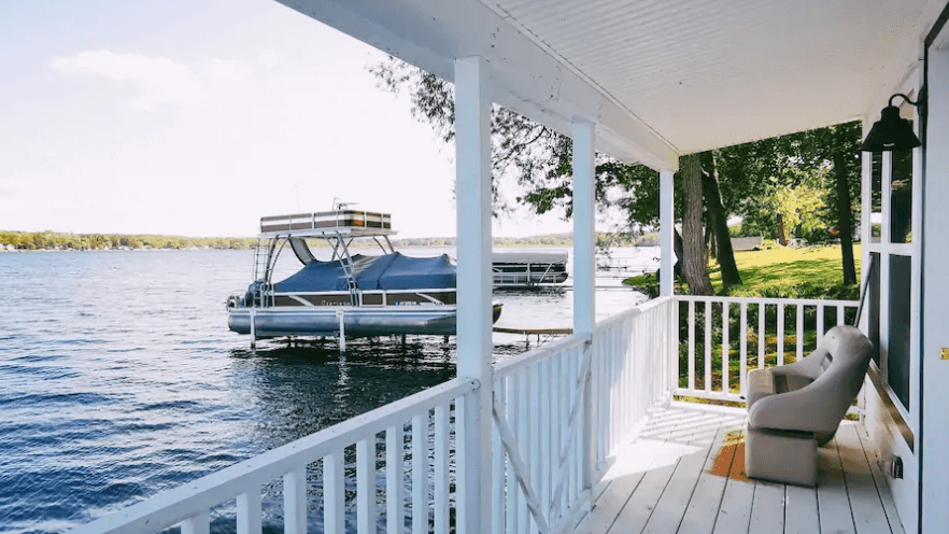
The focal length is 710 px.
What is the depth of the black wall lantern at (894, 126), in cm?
280.1
